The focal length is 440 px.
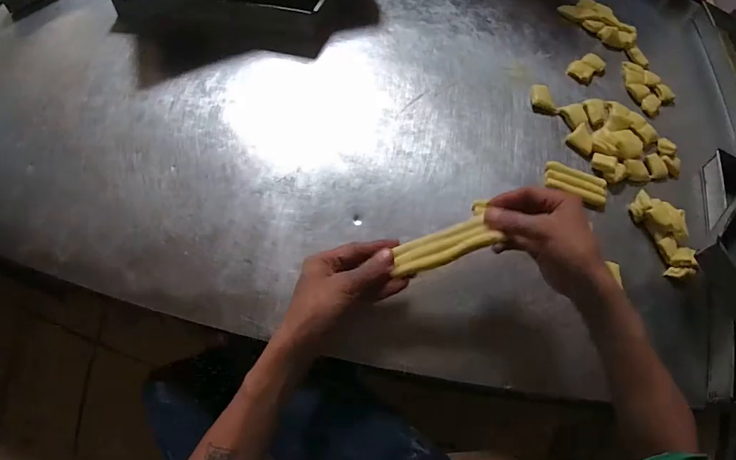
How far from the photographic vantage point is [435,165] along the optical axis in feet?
1.832

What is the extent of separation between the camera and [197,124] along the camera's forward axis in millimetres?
560

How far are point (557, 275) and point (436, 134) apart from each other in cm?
27.9

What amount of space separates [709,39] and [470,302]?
3.008ft

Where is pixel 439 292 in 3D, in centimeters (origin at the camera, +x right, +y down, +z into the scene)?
(8.2, 7.2, 49.6)

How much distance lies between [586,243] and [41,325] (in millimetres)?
1664

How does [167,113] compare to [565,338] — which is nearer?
[565,338]

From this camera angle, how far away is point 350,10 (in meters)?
0.636

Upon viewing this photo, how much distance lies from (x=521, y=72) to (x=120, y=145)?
1.992ft

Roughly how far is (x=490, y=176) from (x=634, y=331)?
0.291 meters

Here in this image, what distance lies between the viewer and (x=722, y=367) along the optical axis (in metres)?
0.437

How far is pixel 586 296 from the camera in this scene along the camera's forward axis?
348 millimetres

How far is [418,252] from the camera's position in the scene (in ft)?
1.395

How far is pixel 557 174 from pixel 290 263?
0.363m

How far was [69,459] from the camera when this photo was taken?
1231mm

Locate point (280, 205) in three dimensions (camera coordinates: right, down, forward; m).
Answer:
(-0.107, -0.030, 0.526)

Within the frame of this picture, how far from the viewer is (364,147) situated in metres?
0.561

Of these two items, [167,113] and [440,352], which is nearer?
[440,352]

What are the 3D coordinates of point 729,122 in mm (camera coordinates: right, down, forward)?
(706, -229, 629)

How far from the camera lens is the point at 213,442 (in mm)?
333
